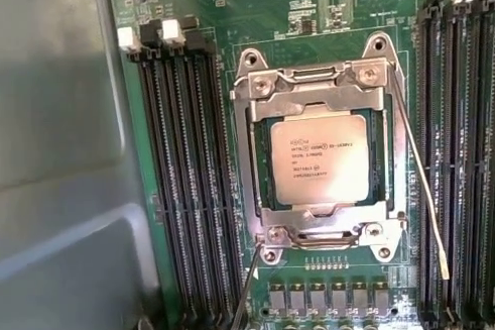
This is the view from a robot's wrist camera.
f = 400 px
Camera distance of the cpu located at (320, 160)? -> It's 178 millimeters away.
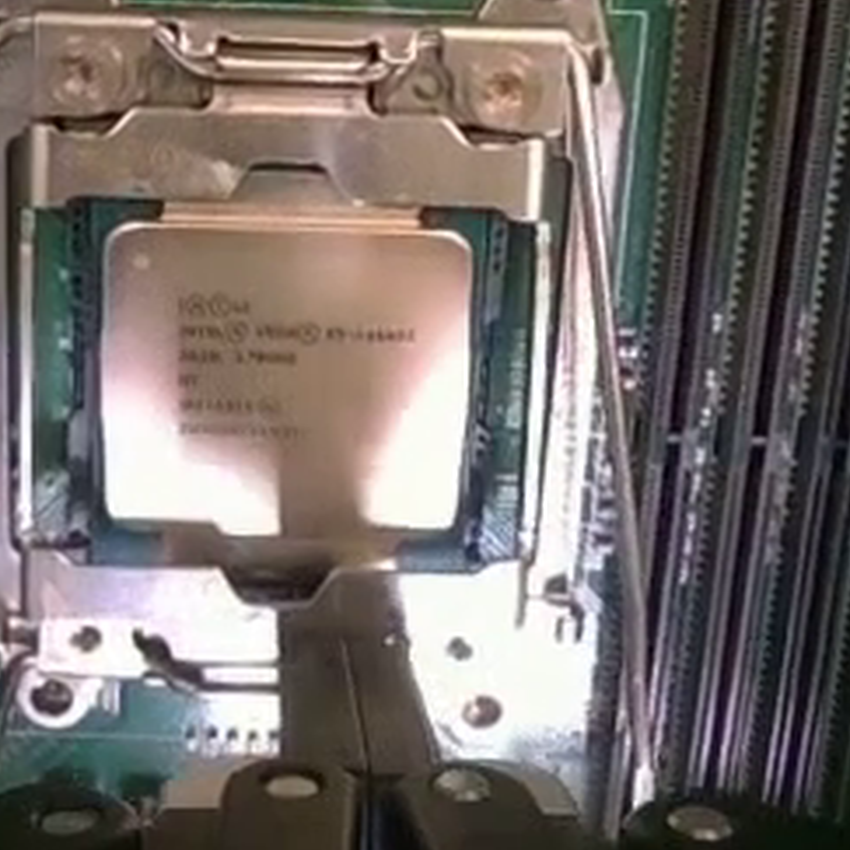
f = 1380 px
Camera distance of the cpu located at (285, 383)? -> It's 160 millimeters away.
